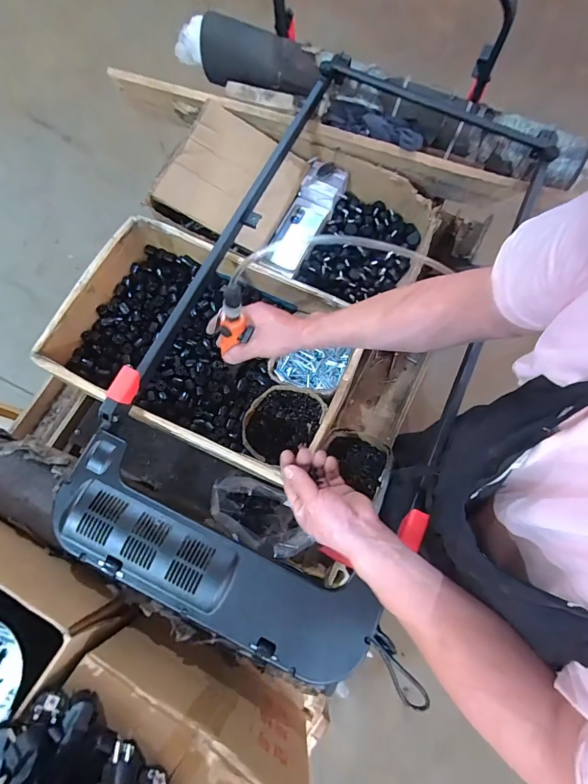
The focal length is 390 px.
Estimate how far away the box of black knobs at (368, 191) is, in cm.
86.2
